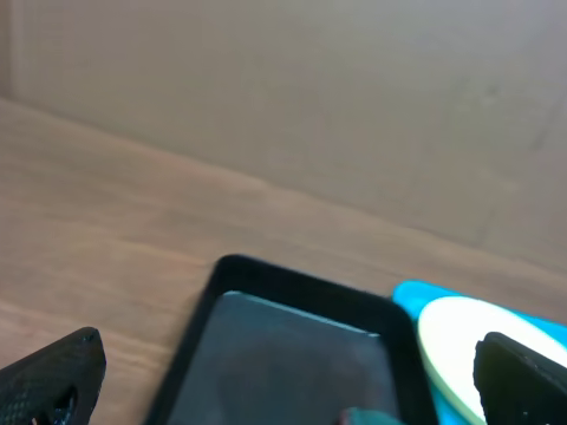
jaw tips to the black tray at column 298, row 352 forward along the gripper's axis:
17.4 cm
